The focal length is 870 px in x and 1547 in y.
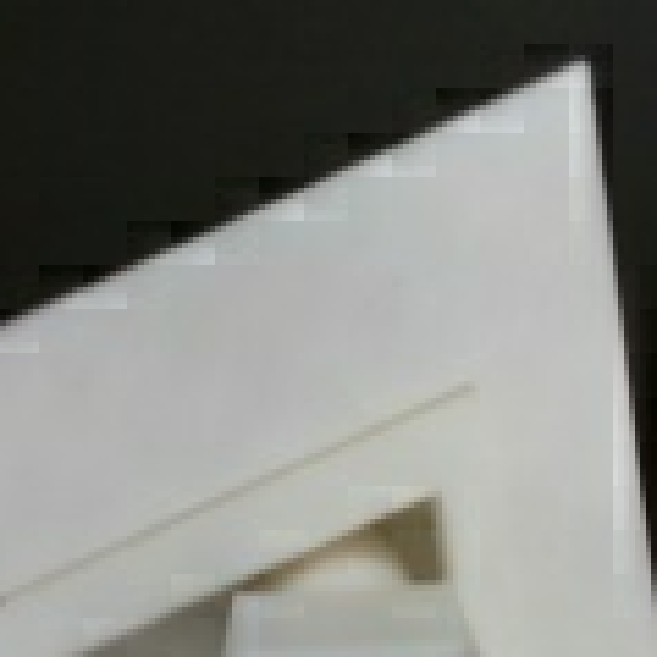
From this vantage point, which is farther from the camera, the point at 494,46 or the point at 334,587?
the point at 494,46

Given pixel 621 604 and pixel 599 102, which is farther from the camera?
pixel 599 102

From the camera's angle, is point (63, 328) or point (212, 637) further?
point (212, 637)

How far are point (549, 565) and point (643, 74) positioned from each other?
0.054 m

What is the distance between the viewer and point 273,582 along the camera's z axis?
123mm

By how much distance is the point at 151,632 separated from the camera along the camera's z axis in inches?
5.67

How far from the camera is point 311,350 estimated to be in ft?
0.388

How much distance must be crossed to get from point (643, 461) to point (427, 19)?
0.055m

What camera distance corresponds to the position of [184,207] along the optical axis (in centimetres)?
14.6

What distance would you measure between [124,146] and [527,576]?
76 millimetres

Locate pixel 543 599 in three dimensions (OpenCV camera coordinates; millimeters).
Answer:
(30, 21, 120)

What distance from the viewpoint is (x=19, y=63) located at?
0.145 meters

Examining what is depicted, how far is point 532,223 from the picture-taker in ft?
0.390

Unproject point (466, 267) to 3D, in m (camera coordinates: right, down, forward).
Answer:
(0.019, -0.005, 0.119)

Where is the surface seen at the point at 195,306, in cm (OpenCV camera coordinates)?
(-1.8, -0.2, 11.8)

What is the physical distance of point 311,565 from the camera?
122 millimetres

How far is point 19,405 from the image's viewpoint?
11.7cm

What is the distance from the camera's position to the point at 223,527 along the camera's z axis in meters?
0.119

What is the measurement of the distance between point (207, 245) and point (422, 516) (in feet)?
0.121
